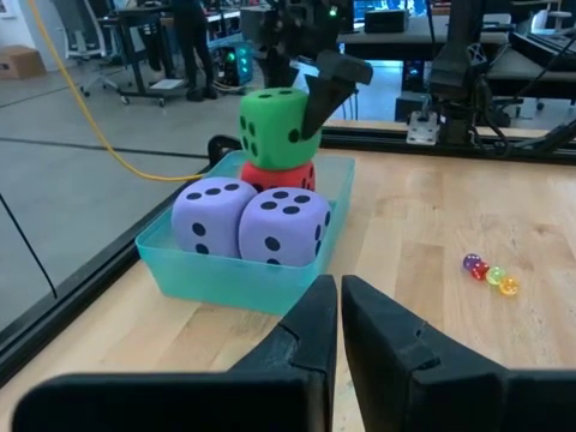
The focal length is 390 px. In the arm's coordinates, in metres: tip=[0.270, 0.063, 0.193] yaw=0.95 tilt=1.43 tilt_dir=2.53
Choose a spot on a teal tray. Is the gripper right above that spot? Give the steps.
Teal tray: at (228, 279)
Spot straight below the gripper: below the image
Gap right in the image ≈ -0.084 m
Gap up in the image ≈ 0.203 m
Image right, in the arm's axes = (cos(yaw), sin(yaw)) = (cos(0.95), sin(0.95)) = (0.582, 0.813)
Image up, in the arm's axes = (-sin(yaw), cos(yaw)) = (-0.813, 0.582)
Move = gap right × image right + gap up × image up = -0.084 × (0.582, 0.813) + 0.203 × (-0.813, 0.582) = (-0.214, 0.050) m
Goal = tip + move = (0.270, 0.063) + (-0.214, 0.050) = (0.056, 0.113) m
Distance to move = √((-0.214)² + 0.050²) = 0.220 m
Lined up (within 0.02 m)? 0.220 ≥ 0.02, so no
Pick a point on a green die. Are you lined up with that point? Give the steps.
Green die: at (277, 127)
Spot straight below the gripper: below the image
Gap right in the image ≈ -0.039 m
Gap up in the image ≈ 0.347 m
Image right, in the arm's axes = (cos(yaw), sin(yaw)) = (cos(0.95), sin(0.95)) = (0.582, 0.813)
Image up, in the arm's axes = (-sin(yaw), cos(yaw)) = (-0.813, 0.582)
Move = gap right × image right + gap up × image up = -0.039 × (0.582, 0.813) + 0.347 × (-0.813, 0.582) = (-0.305, 0.170) m
Goal = tip + move = (0.270, 0.063) + (-0.305, 0.170) = (-0.035, 0.233) m
Distance to move = √((-0.305)² + 0.170²) = 0.349 m
Lined up (within 0.02 m)? 0.349 ≥ 0.02, so no
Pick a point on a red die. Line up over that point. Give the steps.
Red die: at (288, 177)
Spot straight below the gripper: below the image
Gap right in the image ≈ -0.030 m
Gap up in the image ≈ 0.350 m
Image right, in the arm's axes = (cos(yaw), sin(yaw)) = (cos(0.95), sin(0.95)) = (0.582, 0.813)
Image up, in the arm's axes = (-sin(yaw), cos(yaw)) = (-0.813, 0.582)
Move = gap right × image right + gap up × image up = -0.030 × (0.582, 0.813) + 0.350 × (-0.813, 0.582) = (-0.302, 0.179) m
Goal = tip + move = (0.270, 0.063) + (-0.302, 0.179) = (-0.032, 0.242) m
Distance to move = √((-0.302)² + 0.179²) = 0.351 m
Lined up to begin with (within 0.02 m)? 0.351 ≥ 0.02, so no
